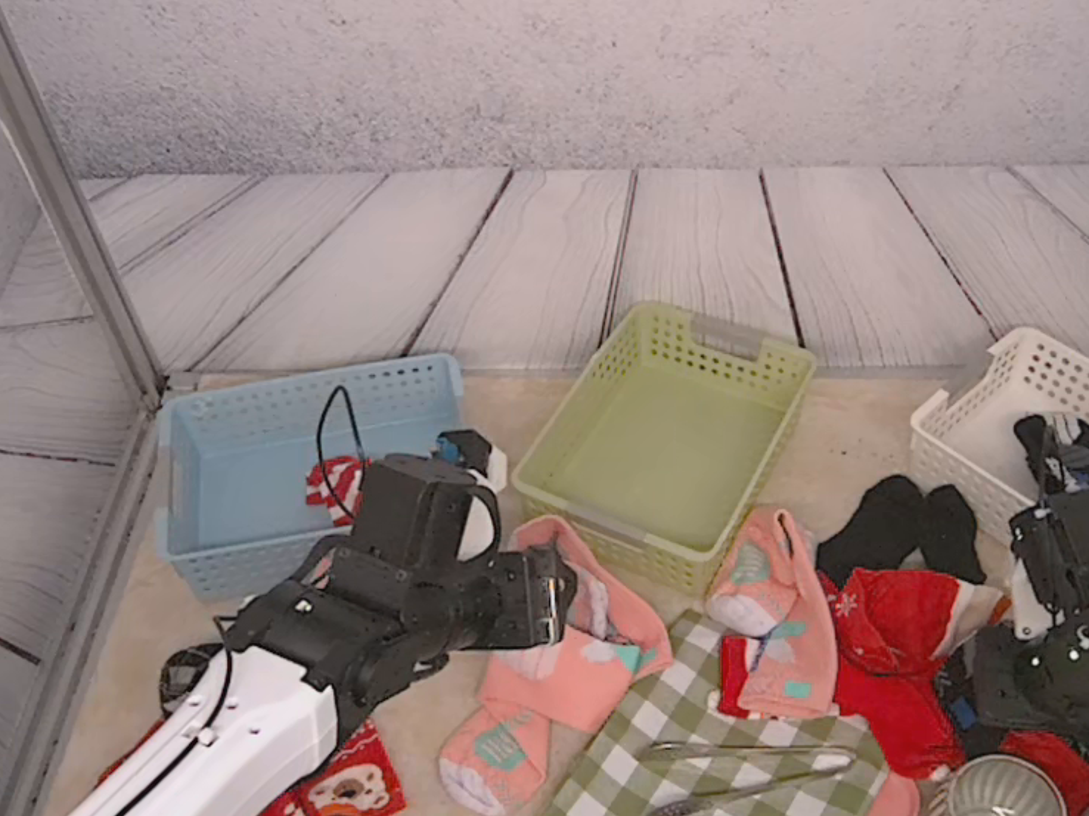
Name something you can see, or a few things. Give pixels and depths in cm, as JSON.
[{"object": "green checkered cloth", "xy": [794, 796], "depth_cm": 91.3}, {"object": "metal tongs", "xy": [818, 768], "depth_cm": 92.8}, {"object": "green plastic basket", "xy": [658, 447], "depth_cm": 121.6}]
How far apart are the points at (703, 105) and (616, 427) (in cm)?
34.4
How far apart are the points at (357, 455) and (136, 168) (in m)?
0.620
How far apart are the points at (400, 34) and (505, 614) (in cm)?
54.6
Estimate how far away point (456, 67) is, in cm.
100.4
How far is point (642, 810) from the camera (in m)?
0.902
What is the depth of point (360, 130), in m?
1.050
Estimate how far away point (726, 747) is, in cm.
94.4
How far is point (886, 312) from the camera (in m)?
1.218
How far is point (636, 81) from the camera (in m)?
1.015
